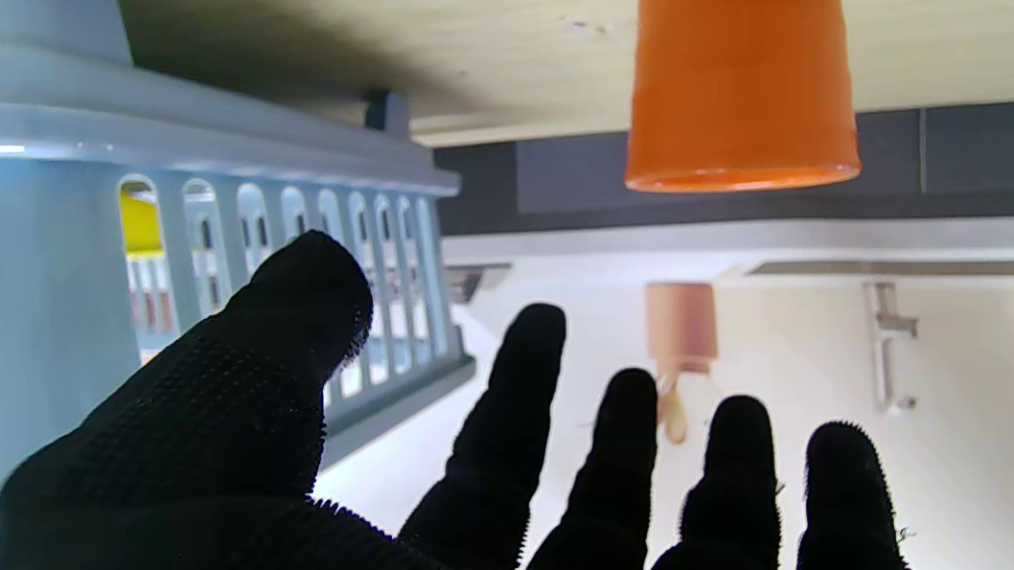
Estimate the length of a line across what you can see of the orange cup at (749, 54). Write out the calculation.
Physical span ≈ 5.8 cm
Opposite edges: (634, 54), (847, 54)
Apparent span = 847 - 634 = 213 px
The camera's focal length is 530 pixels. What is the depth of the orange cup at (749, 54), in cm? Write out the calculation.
Depth = focal length · physical span / apparent span = 530 · 5.8 / 213 = 14.4 cm
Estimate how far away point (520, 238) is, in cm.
57.7
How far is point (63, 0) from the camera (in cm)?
16.4
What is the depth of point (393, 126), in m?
0.336
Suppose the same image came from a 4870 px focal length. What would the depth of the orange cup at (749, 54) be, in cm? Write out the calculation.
Depth = focal length · physical span / apparent span = 4870 · 5.8 / 213 = 132.6 cm
